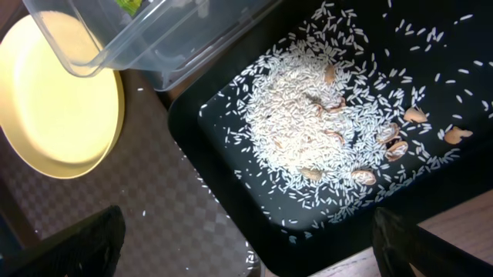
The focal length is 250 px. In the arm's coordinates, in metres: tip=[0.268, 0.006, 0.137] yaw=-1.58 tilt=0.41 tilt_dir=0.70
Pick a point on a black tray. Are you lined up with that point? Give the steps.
Black tray: pixel (462, 185)
Spot straight below the gripper: (287, 157)
Error right in the picture ≈ 0.128 m
Error up in the picture ≈ -0.009 m
Picture right, in the arm's axes = (cos(yaw), sin(yaw)) = (cos(-1.58), sin(-1.58)) = (-0.009, -1.000)
Picture up, in the arm's axes = (-sin(yaw), cos(yaw)) = (1.000, -0.009)
Move = error right × picture right + error up × picture up = 0.128 × (-0.009, -1.000) + (-0.009) × (1.000, -0.009) = (-0.010, -0.128) m
New position = tip + move = (0.268, 0.006) + (-0.010, -0.128) = (0.258, -0.122) m
Distance to move = √((-0.010)² + (-0.128)²) = 0.128 m
Lined up (within 0.02 m)? 0.128 ≥ 0.02, so no
